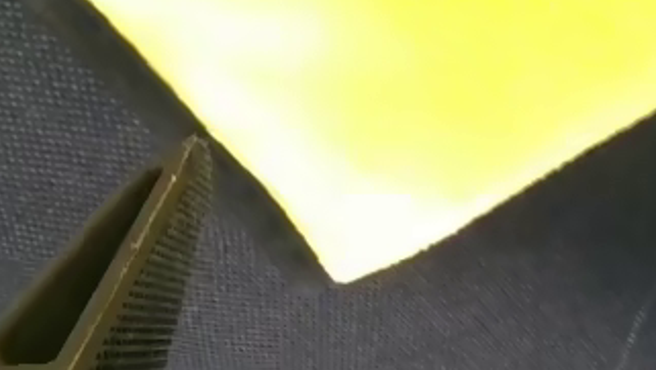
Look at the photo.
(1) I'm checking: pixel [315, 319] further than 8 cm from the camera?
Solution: Yep
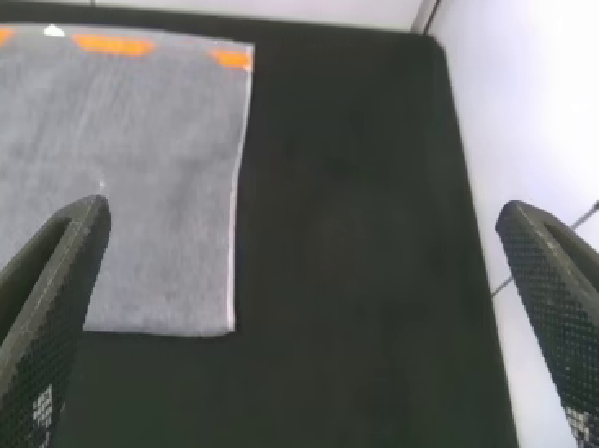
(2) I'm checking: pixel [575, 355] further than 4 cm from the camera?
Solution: Yep
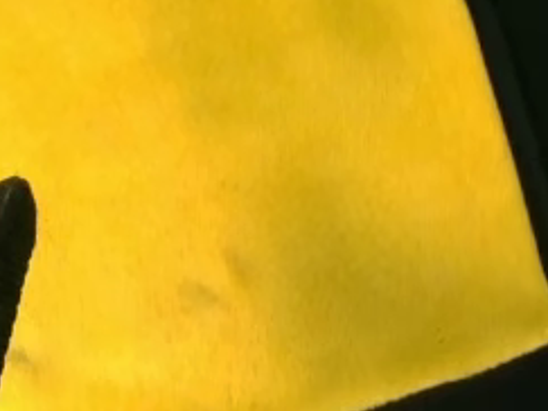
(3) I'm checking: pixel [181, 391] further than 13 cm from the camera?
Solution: Yep
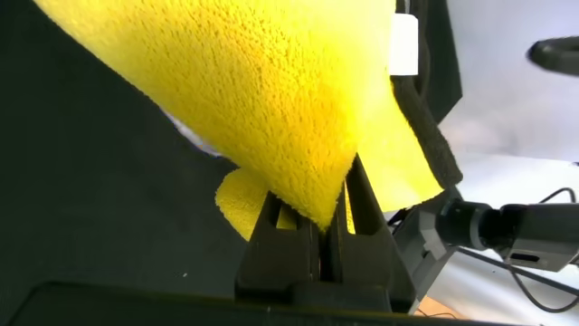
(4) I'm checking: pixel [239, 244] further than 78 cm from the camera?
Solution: Nope
